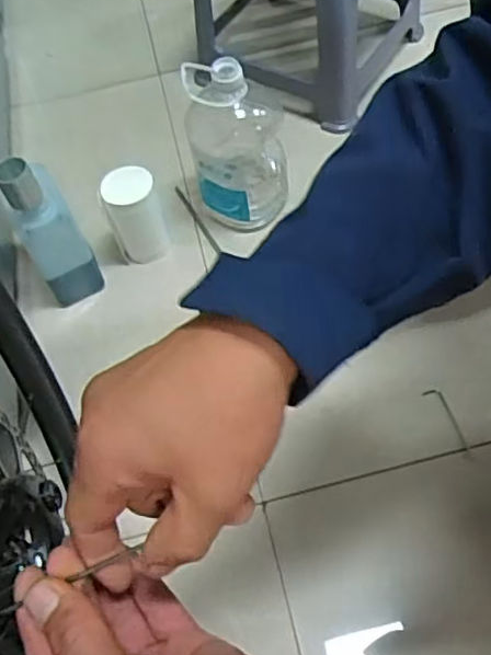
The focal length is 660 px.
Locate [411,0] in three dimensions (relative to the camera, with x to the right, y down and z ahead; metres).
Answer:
(0.273, -0.537, 1.081)

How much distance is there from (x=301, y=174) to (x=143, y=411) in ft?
2.61

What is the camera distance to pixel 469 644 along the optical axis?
0.64 metres

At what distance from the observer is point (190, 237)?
932 millimetres

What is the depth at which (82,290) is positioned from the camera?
892 mm

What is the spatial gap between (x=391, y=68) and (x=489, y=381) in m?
0.57

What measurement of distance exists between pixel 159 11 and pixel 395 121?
105.6cm

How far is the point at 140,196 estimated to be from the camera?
0.83 metres

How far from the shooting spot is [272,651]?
2.127 ft

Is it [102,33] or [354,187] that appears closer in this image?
[354,187]

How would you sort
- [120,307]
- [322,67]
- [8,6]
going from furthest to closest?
[8,6]
[322,67]
[120,307]

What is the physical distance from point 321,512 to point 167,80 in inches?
30.39

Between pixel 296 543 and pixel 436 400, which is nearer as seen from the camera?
pixel 296 543

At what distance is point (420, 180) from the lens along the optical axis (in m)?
0.31

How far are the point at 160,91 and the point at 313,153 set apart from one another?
0.984ft

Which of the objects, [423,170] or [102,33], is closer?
[423,170]

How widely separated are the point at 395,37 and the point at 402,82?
85.1 centimetres

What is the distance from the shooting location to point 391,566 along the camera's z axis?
69.4 cm

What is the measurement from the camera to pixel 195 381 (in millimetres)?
286

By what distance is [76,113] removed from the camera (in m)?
1.06

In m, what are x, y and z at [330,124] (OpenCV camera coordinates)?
(0.134, -0.319, 1.039)

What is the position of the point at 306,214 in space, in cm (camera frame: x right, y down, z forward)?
(2.9, -5.4, 31.4)

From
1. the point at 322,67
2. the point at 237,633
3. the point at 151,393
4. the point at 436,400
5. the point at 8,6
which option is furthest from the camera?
the point at 8,6
